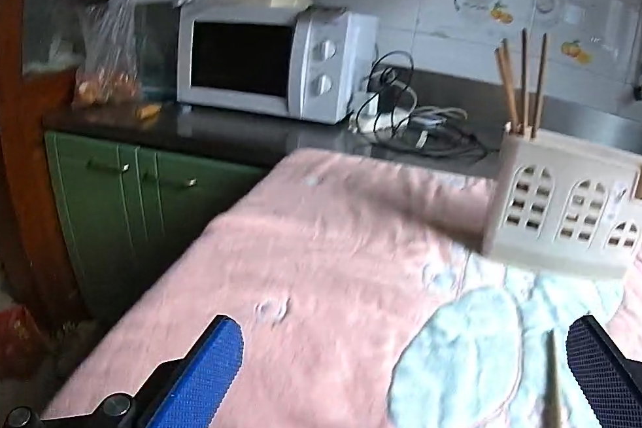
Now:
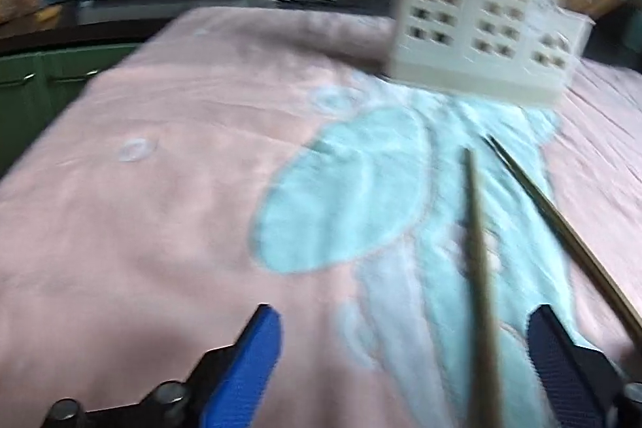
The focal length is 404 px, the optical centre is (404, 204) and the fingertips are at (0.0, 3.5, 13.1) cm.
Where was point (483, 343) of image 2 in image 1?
out of view
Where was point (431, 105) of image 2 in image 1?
[522, 286]
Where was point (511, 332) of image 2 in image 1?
out of view
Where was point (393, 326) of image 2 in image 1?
out of view
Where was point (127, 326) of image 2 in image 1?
out of view
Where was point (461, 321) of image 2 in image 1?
out of view
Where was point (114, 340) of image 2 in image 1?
out of view
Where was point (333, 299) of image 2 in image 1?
out of view
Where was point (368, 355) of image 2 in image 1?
out of view
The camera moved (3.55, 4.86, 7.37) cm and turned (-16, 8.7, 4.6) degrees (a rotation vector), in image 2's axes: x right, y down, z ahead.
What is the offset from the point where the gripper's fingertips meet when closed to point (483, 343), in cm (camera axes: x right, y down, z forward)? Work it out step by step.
Match in image 1: out of view, so can't triangulate
Depth by eye ~ 17.7 cm
Right of the camera ~ 3.6 cm
Down from the camera ~ 6.4 cm
From the fingertips = (right, down, depth) - fingertips = (3.6, 6.4, 17.7) - (0.0, 3.5, 13.1) = (3.6, 2.9, 4.6) cm
Would closing now pinch that exact spot? no
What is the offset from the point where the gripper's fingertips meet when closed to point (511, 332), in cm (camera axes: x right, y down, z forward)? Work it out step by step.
Match in image 1: out of view, so can't triangulate
Depth by eye ~ 18.5 cm
Right of the camera ~ 5.2 cm
Down from the camera ~ 6.2 cm
From the fingertips = (right, down, depth) - fingertips = (5.2, 6.2, 18.5) - (0.0, 3.5, 13.1) = (5.2, 2.7, 5.4) cm
Would closing now pinch that exact spot? no
